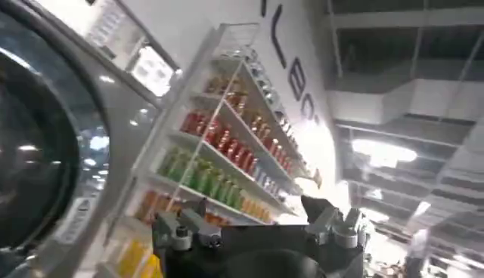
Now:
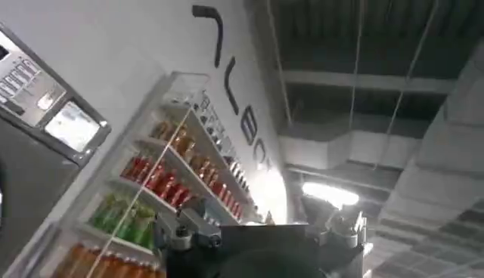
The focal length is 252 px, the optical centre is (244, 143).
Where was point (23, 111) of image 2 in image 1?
[114, 55]
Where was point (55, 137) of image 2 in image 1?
[140, 82]
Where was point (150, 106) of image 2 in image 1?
[202, 61]
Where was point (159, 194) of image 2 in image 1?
[217, 147]
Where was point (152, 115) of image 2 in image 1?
[204, 71]
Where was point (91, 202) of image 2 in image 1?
[158, 155]
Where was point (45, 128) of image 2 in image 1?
[132, 72]
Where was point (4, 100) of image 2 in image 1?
[100, 44]
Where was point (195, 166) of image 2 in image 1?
[247, 121]
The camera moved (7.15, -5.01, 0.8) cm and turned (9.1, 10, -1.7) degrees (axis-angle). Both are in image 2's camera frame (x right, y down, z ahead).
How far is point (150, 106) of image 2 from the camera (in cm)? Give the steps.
Match in image 1: (202, 61)
Lens distortion: small
Corrected for the turn = (202, 61) rotated by (-9.1, -10, 1.7) degrees = (159, 99)
Disparity in x = 159 − 150 = 9 px, too small to triangulate
Depth by eye ≈ 186.9 cm
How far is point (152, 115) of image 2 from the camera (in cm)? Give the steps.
Match in image 1: (204, 71)
Lens distortion: small
Corrected for the turn = (204, 71) rotated by (-9.1, -10, 1.7) degrees = (161, 109)
Disparity in x = 161 − 152 = 9 px, too small to triangulate
Depth by eye ≈ 186.9 cm
